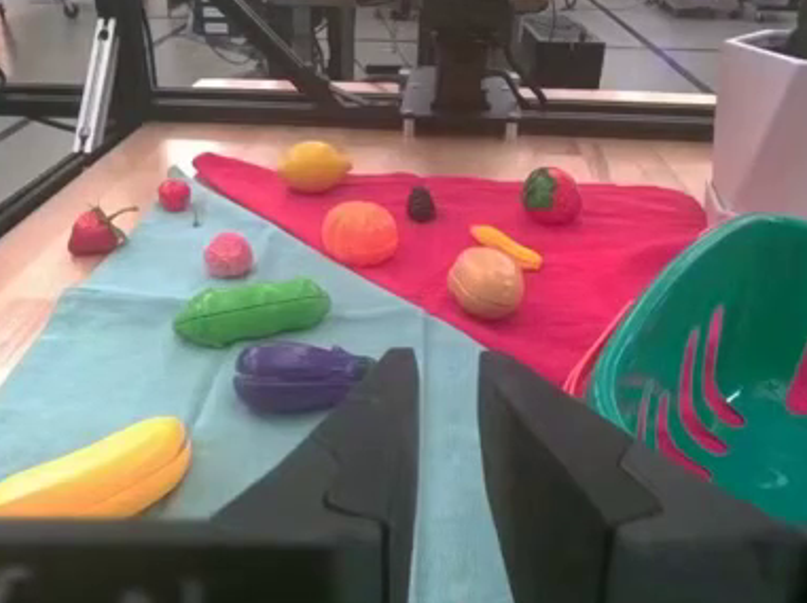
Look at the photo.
Input: Does moving the green toy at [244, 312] rightward, as the camera sees it, eat into the gap between it and the banana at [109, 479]?
Options: no | yes
Output: no
Input: Swiping the banana away from the gripper: left or right, from the camera's view?
Options: right | left
Output: left
Input: Compared with the right side of the image, does the left side show more or less of the green toy?
Options: less | more
Output: more
